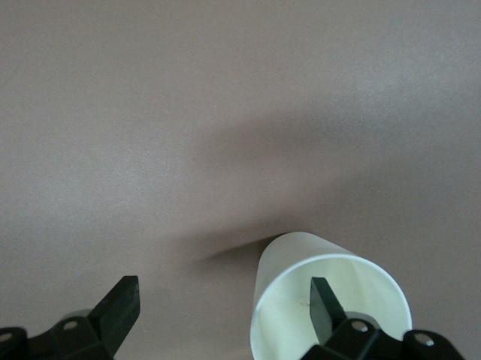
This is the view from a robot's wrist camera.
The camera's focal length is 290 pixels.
the tipped cup seen at (300, 259) side relative to gripper (left/right) = right
the tipped cup seen at (300, 259) camera distance = 14 cm
EE-frame vertical error the tipped cup seen at (300, 259) = up: 3 cm
